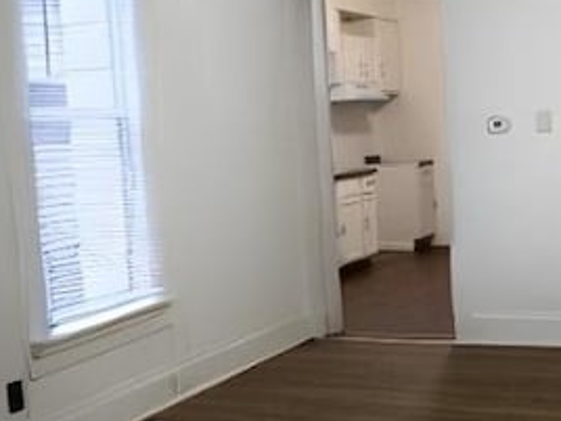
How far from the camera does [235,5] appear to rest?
478 centimetres

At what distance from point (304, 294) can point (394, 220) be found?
332cm

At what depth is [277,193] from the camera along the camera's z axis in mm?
5083

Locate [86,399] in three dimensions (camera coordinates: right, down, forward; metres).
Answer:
(-0.78, 0.78, 3.85)

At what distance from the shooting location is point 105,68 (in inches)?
154

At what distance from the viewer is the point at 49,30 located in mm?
3670

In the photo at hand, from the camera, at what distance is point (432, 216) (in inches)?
344

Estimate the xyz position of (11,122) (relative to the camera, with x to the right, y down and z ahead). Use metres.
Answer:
(-0.97, -0.32, 3.51)

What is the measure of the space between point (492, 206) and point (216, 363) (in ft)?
5.51

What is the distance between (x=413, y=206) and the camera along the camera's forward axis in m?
8.41

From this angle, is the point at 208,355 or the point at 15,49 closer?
the point at 15,49

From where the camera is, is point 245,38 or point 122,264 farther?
point 245,38

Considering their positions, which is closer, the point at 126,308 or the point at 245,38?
the point at 126,308

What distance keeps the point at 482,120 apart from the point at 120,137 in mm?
1939

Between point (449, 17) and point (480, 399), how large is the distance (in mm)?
2097

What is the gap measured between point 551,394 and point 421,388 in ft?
2.01

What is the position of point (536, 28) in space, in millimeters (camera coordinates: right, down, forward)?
(1344, -961, 4572)

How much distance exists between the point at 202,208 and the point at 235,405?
969 millimetres

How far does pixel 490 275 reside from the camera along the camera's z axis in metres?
4.83

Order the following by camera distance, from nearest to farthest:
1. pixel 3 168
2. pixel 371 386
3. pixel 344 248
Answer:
1. pixel 3 168
2. pixel 371 386
3. pixel 344 248

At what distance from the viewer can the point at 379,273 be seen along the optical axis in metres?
7.47

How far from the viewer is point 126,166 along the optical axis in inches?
158

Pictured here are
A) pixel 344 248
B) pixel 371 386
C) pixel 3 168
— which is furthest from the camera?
pixel 344 248
